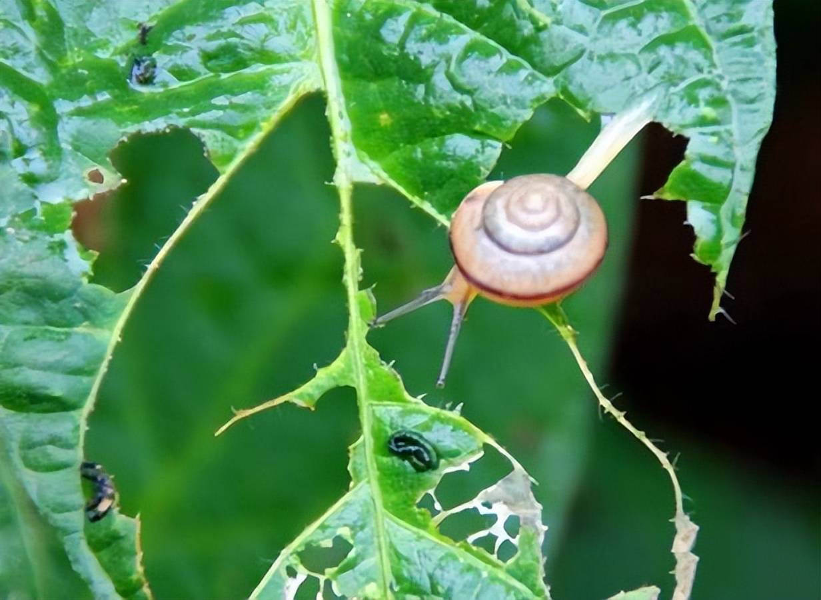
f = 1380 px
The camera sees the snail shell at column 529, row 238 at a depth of 0.150 metres.
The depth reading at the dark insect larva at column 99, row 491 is 0.138 metres.
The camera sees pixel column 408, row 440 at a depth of 0.136 metres.
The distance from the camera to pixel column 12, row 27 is 0.130 metres.
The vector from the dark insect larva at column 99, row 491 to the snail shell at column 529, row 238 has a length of 0.052 metres.
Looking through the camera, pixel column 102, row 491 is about 0.139 metres away.
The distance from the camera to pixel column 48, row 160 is 0.132 metres.
